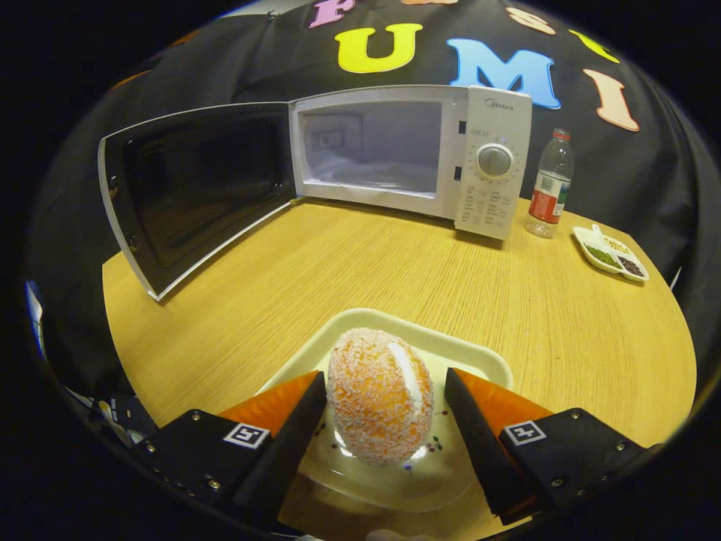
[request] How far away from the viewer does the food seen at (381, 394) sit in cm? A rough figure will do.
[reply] 10 cm
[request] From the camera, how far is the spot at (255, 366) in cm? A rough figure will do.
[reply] 17 cm
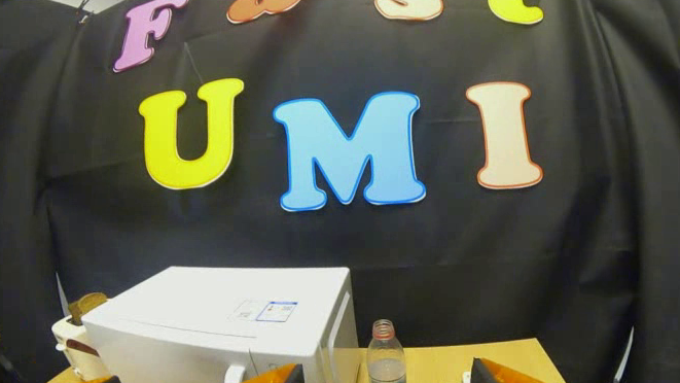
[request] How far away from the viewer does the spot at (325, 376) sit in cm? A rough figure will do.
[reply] 33 cm
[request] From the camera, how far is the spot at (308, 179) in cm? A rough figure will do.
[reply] 75 cm
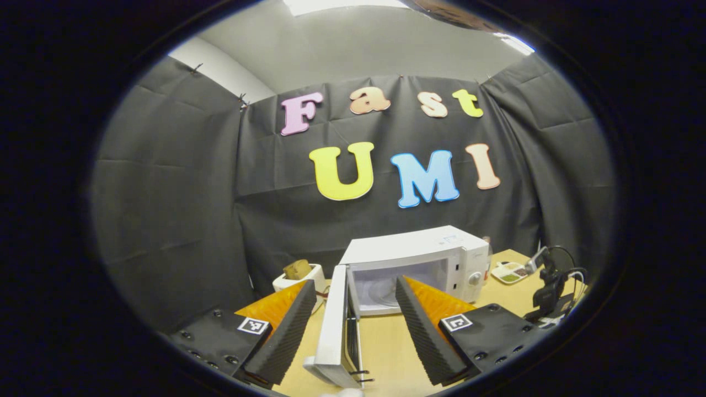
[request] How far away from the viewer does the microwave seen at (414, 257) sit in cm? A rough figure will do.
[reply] 43 cm
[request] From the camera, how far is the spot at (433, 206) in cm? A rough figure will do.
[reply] 86 cm
